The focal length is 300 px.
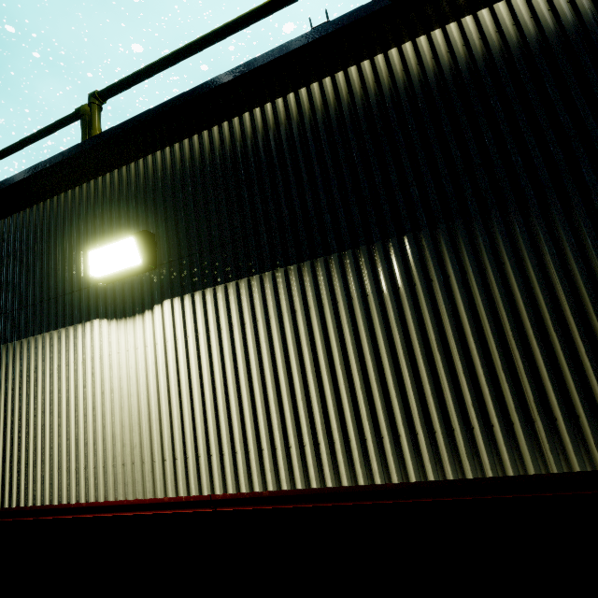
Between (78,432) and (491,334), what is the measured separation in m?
2.67

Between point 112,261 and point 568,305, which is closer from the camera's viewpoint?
point 568,305

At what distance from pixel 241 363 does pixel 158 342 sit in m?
0.64

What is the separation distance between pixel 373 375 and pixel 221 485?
108cm

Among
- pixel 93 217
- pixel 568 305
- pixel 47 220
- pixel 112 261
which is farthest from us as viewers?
pixel 47 220

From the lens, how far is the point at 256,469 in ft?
5.51

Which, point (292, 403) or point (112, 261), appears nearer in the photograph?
point (292, 403)

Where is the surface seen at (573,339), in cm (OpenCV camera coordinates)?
(123, 18, 134)

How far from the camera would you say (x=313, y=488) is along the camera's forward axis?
61.9 inches

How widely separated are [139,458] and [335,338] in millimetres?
1488

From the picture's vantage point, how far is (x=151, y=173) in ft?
7.43

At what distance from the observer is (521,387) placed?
1367mm

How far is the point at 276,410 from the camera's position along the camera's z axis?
5.57 ft

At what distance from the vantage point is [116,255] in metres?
2.03

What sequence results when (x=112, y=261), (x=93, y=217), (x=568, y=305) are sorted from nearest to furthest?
(x=568, y=305) < (x=112, y=261) < (x=93, y=217)

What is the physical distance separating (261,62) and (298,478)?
2390mm

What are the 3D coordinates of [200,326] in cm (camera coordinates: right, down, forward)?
(-64, 18, 193)

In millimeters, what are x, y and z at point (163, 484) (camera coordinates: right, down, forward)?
(-836, 1141, 1839)

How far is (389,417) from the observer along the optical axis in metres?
1.51

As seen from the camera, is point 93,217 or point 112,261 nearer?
point 112,261

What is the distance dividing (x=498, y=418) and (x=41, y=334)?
3.12 m

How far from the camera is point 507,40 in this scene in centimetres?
162

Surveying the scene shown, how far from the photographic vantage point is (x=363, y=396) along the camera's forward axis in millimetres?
1566
